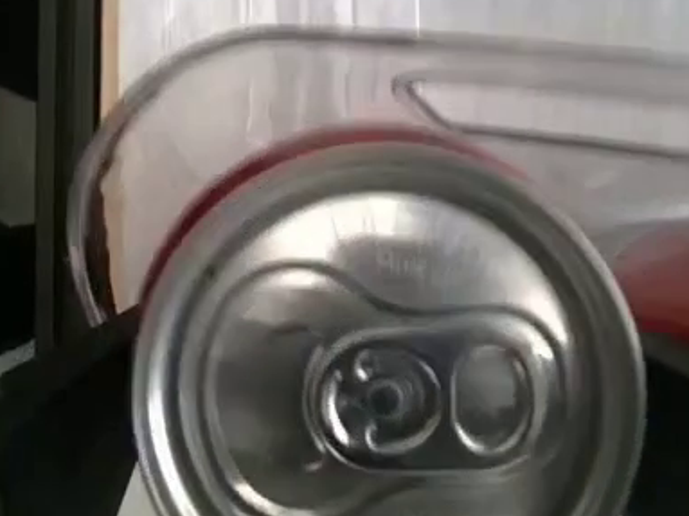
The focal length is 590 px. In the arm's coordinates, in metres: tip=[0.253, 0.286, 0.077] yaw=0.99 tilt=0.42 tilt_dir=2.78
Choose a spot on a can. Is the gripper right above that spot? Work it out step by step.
Can: pixel (391, 371)
Where the gripper would land: (360, 327)
Gap right in the picture ≈ 0.004 m
Gap up in the picture ≈ -0.003 m
Picture right, in the arm's axes = (cos(yaw), sin(yaw)) = (cos(0.99), sin(0.99)) = (0.549, 0.836)
Picture up, in the arm's axes = (-sin(yaw), cos(yaw)) = (-0.836, 0.549)
Move = gap right × picture right + gap up × picture up = 0.004 × (0.549, 0.836) + (-0.003) × (-0.836, 0.549) = (0.005, 0.002) m
Target = tip + move = (0.253, 0.286) + (0.005, 0.002) = (0.258, 0.288) m
Length of the move = √(0.005² + 0.002²) = 0.005 m
Lined up (within 0.02 m)? 0.005 < 0.02, so yes
